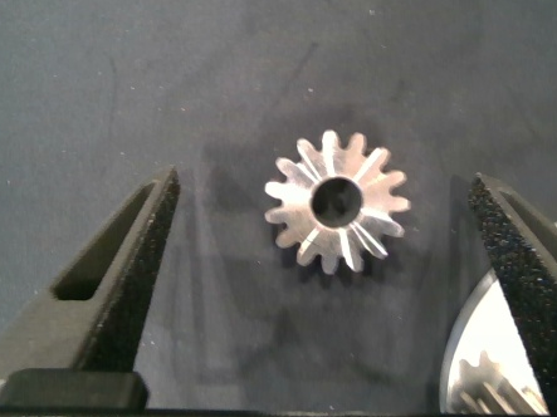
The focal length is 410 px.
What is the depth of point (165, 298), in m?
0.150
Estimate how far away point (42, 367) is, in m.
0.064
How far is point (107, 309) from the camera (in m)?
0.075
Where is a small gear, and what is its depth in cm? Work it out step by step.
Pixel: (336, 209)
Edge pixels: (337, 136), (337, 265)
Size in the image = 265 − 136 = 129 px
Actual size ≈ 4.5 cm
Depth = focal length × actual size ÷ size in the image = 410 × 4.5 ÷ 129 = 14.3 cm
